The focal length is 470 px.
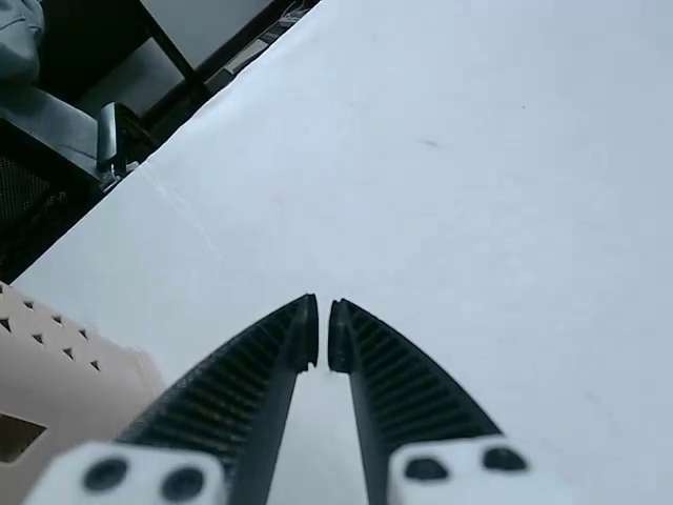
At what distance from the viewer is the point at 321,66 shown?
0.38 m

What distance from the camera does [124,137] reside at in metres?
0.79

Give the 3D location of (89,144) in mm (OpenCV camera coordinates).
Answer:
(-408, -172, 757)

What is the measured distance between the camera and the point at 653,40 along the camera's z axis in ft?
0.84

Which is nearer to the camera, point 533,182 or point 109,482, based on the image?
point 109,482

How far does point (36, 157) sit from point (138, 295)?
401 millimetres

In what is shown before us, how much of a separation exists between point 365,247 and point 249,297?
0.243 feet

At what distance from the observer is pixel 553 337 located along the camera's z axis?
19.3 centimetres

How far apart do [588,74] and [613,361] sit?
0.17 m

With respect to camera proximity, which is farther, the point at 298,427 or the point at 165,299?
the point at 165,299

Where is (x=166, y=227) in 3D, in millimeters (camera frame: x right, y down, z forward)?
(-132, -18, 348)

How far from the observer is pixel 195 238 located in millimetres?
327

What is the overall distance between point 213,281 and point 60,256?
7.03 inches

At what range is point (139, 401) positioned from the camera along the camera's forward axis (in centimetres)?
23.7

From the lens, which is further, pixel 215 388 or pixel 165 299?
pixel 165 299

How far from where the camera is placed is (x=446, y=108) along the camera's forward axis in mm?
293

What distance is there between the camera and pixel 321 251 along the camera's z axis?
271 mm
